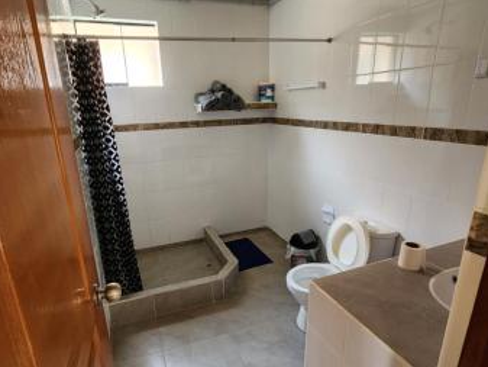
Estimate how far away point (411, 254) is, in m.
1.204
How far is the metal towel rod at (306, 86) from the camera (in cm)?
248.2
